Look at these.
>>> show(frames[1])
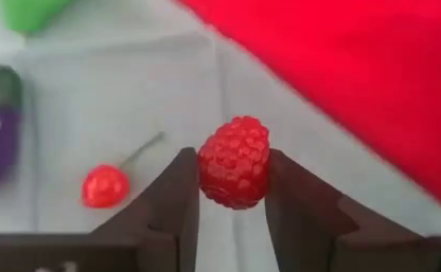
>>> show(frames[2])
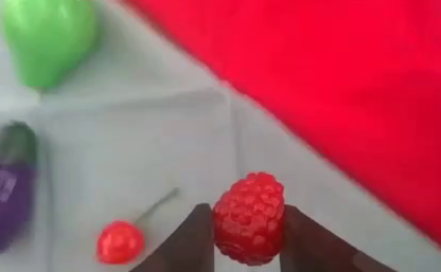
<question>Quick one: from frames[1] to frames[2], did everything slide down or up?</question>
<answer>Down.</answer>
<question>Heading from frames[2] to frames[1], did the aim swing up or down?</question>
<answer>Down.</answer>
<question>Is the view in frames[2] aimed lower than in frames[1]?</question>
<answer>No.</answer>
